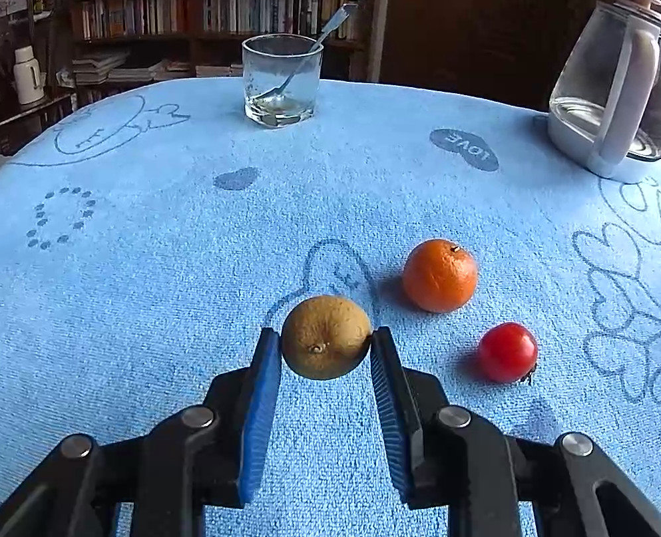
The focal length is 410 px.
* **the spot at <425, 405> distance from lens (mm):** 88
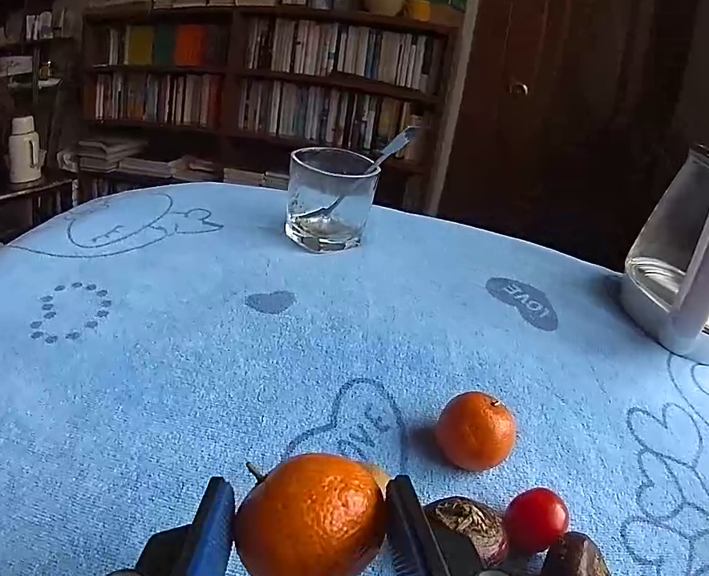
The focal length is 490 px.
* **the spot at <446, 566> distance from lens (mm):** 77
